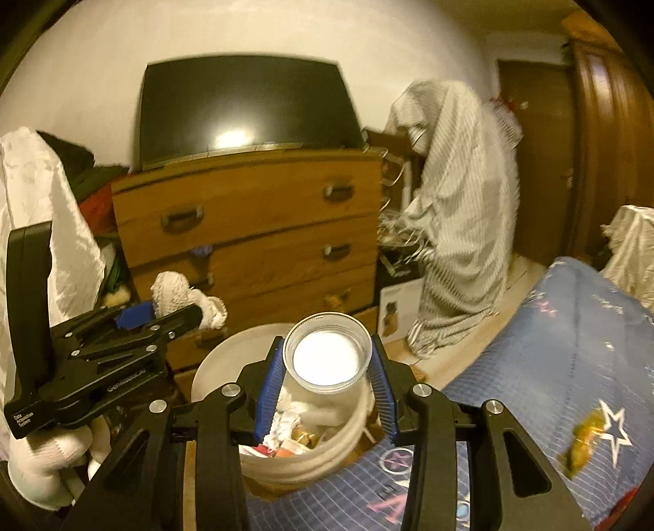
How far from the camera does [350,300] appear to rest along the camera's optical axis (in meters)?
0.852

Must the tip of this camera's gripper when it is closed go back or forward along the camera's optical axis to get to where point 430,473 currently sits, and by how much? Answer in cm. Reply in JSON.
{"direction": "back", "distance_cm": 8.6}

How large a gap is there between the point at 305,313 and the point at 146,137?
0.743 m

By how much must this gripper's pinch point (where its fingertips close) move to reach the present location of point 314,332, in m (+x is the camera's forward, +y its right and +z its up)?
(0.002, -0.007, 0.009)

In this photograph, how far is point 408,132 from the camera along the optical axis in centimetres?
111.0

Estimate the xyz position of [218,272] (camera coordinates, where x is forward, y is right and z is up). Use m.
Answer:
(0.577, -0.264, 0.017)

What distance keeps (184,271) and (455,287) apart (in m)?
1.021

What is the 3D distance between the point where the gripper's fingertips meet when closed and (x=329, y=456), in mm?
170

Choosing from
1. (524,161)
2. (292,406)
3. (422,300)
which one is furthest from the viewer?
(524,161)

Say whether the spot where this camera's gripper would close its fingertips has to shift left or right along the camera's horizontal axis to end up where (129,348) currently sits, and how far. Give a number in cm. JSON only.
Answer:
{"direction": "left", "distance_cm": 10.9}

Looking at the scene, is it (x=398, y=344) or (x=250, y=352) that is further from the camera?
(x=398, y=344)

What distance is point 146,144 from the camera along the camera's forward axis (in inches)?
19.91

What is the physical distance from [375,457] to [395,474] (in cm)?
3.3

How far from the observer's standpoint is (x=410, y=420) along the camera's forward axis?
0.067 metres

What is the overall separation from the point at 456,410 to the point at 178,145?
80.1 cm

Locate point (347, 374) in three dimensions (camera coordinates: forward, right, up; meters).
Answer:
(0.115, 0.010, -0.046)

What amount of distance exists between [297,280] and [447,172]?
0.835 meters

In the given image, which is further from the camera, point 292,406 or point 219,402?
point 292,406

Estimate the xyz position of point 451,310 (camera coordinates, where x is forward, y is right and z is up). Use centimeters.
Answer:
(105.4, 57.4, -14.2)

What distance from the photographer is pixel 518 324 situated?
40.4 centimetres

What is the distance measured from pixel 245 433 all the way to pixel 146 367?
7.5cm

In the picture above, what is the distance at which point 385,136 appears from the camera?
3.368 ft

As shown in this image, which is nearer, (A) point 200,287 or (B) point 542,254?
(A) point 200,287

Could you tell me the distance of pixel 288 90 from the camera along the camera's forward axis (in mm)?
708

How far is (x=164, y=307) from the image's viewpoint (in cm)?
15.0

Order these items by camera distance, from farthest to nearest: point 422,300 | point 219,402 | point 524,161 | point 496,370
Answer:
point 524,161
point 422,300
point 496,370
point 219,402

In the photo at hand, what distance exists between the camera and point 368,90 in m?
0.954
